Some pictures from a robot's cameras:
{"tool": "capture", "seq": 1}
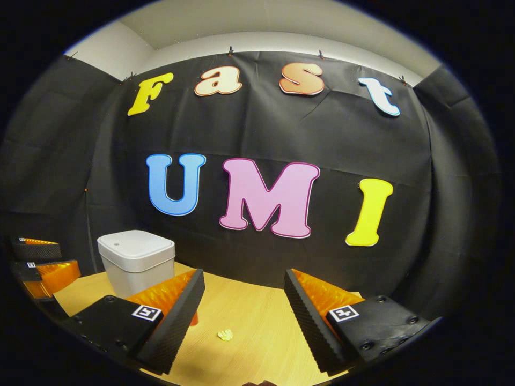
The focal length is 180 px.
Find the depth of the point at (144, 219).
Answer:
73.5 cm
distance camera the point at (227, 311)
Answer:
46.1 cm
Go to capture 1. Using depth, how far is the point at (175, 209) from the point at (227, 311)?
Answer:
52.2 cm
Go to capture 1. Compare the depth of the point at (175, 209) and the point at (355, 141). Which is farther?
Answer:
the point at (175, 209)
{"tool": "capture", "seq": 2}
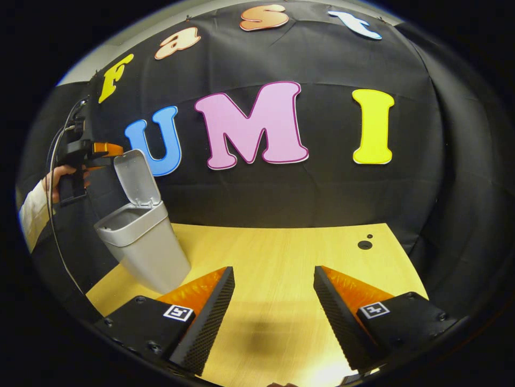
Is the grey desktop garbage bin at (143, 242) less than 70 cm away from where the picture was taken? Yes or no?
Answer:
yes
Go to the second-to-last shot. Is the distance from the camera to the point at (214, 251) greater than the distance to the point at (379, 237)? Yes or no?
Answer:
yes
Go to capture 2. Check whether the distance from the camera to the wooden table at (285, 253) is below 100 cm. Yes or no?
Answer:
yes
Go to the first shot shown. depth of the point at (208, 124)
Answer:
64.8 cm
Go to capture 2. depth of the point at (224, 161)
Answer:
58.0 cm
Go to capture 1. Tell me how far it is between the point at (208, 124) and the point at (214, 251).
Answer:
61.5 cm
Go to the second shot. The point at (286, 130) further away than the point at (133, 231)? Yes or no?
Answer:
yes
